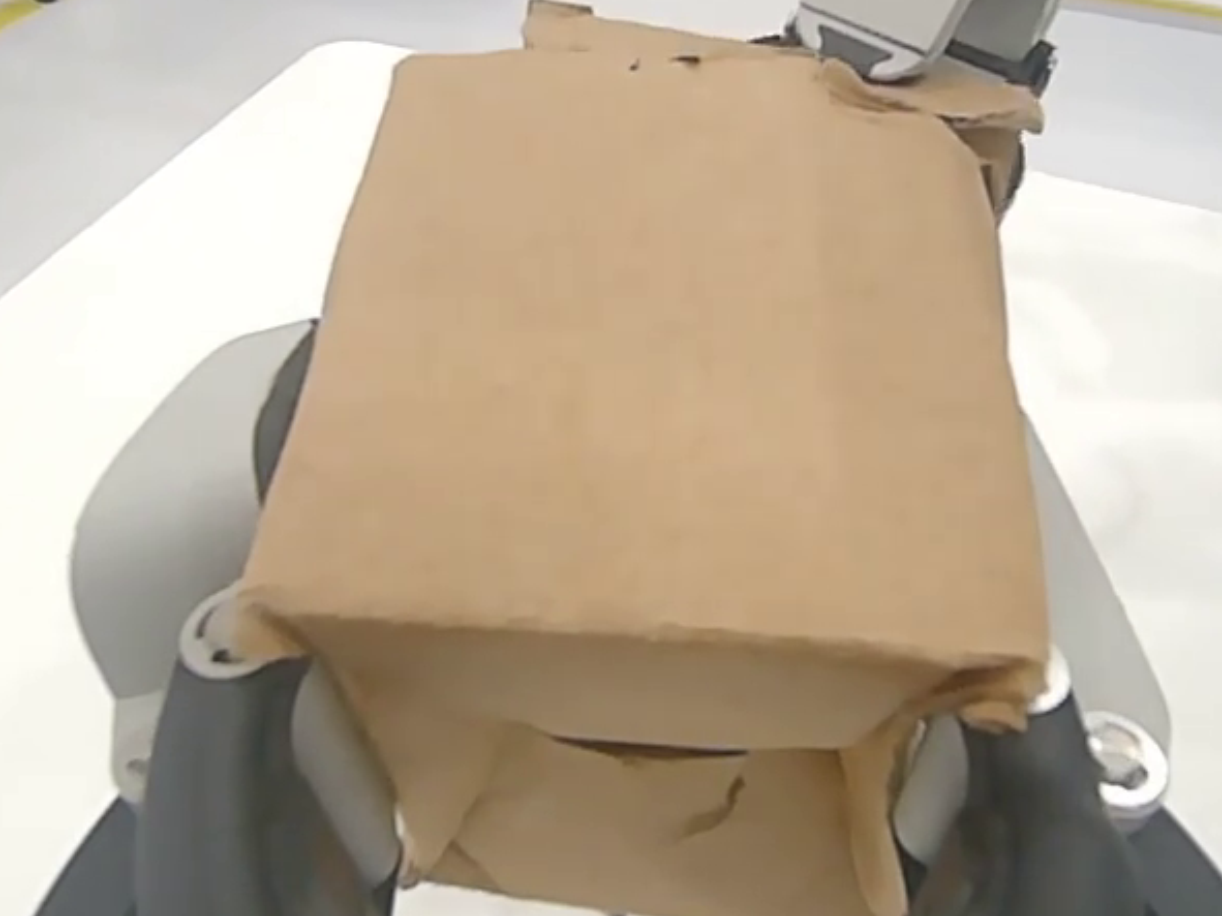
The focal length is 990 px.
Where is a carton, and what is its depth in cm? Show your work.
Location: (652, 400)
Edges: (296, 406), (1043, 546)
Size in the image = √((1043 - 296)² + (546 - 406)²) = 760 px
Actual size ≈ 7.4 cm
Distance = focal length × actual size / size in the image = 990 × 7.4 / 760 = 9.6 cm
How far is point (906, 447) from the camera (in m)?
0.098
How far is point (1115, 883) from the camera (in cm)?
7.5
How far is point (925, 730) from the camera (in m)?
0.093
